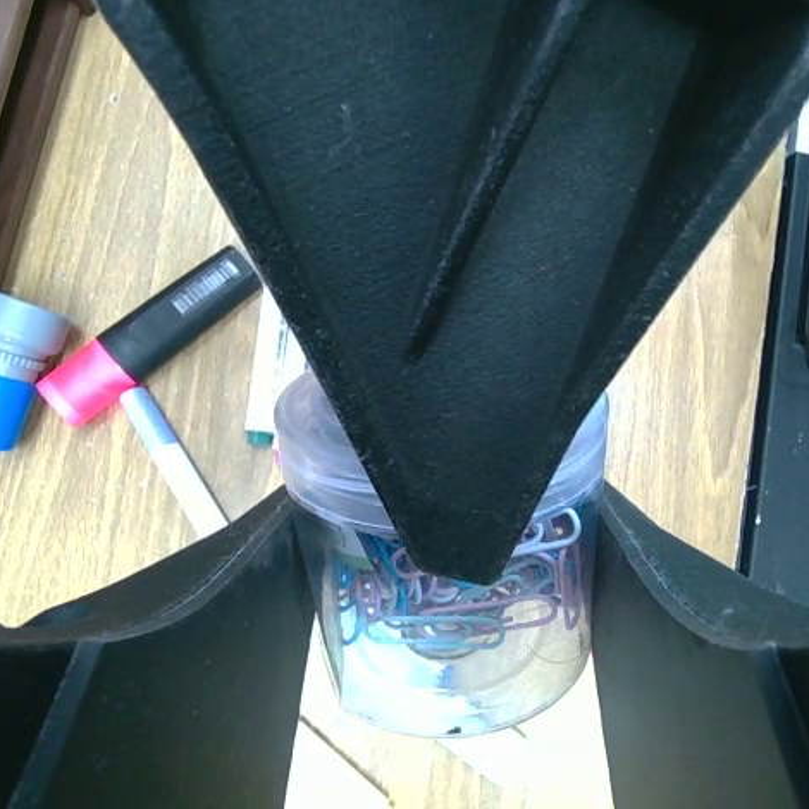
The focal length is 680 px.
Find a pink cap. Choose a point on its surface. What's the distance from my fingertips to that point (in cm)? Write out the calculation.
Where the fingertips would meet: at (454, 489), depth ~ 14.9 cm
Pink cap: at (86, 382), depth ~ 29.3 cm
Ahead = object depth - fingertip depth = 29.3 - 14.9 = 14.4 cm
Right of the fingertips ~ -16.7 cm
Down from the fingertips ~ -2.8 cm
Distance = sqrt(ahead**2 + right**2 + down**2) = sqrt(14.4**2 + (-16.7)**2 + (-2.8)**2) = 22.2 cm
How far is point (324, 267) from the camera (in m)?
0.068
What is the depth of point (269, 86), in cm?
5.9
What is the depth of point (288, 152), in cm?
6.2
